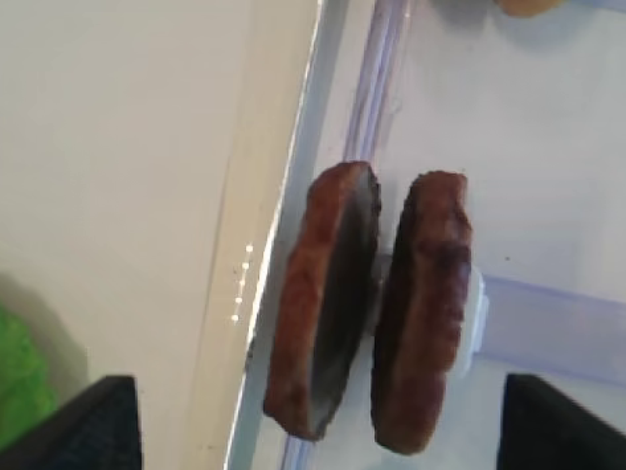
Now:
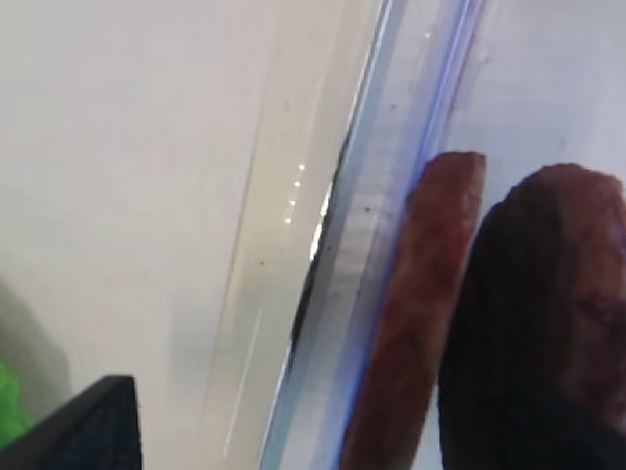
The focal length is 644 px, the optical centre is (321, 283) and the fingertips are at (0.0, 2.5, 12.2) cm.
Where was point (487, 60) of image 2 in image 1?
[398, 110]
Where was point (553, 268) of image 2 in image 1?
[412, 233]
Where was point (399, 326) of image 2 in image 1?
[297, 266]
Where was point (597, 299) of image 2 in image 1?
[427, 243]
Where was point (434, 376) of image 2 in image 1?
[321, 298]
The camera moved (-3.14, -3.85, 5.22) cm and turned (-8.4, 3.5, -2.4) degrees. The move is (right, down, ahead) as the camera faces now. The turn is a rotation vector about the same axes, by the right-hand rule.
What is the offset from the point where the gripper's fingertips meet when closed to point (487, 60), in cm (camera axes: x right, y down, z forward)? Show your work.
Match in image 1: (398, 110)
Lens distortion: small
Corrected for the turn = (398, 110) rotated by (8.4, -3.5, 2.4) degrees = (371, 8)
Shift in x = 371 - 487 = -116 px
Pixels from centre = 371 - 321 = 50 px
Depth = (focal length × move right - pixels from centre × move ahead) / shift = (644 × (-3.14) - 50 × 5.22) / (-116) = (-2022.16 - 261) / (-116) = -2283.16 / (-116) = 19.7 cm
Right of the camera = (x - centre x) × depth / focal length = (487 - 321) × 19.7 / 644 = 5.1 cm
Down from the camera = (y - centre y) × depth / focal length = (60 - 283) × 19.7 / 644 = -6.8 cm
From the fingertips = (right, down, depth) - fingertips = (5.1, -6.8, 19.7) - (0.0, 2.5, 12.2) = (5.1, -9.3, 7.5) cm
Would closing now pinch that exact spot? no
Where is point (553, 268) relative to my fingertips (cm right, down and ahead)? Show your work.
Match in image 1: (412, 233)
Lens distortion: small
Corrected for the turn = (412, 233) rotated by (8.4, -3.5, 2.4) degrees = (378, 140)
Shift in x = 378 - 553 = -175 px
Pixels from centre = 378 - 321 = 57 px
Depth = (focal length × move right - pixels from centre × move ahead) / shift = (644 × (-3.14) - 57 × 5.22) / (-175) = (-2022.16 - 297.54) / (-175) = -2319.7 / (-175) = 13.3 cm
Right of the camera = (x - centre x) × depth / focal length = (553 - 321) × 13.3 / 644 = 4.8 cm
Down from the camera = (y - centre y) × depth / focal length = (268 - 283) × 13.3 / 644 = -0.3 cm
From the fingertips = (right, down, depth) - fingertips = (4.8, -0.3, 13.3) - (0.0, 2.5, 12.2) = (4.8, -2.8, 1.1) cm
Would closing now pinch that exact spot? no
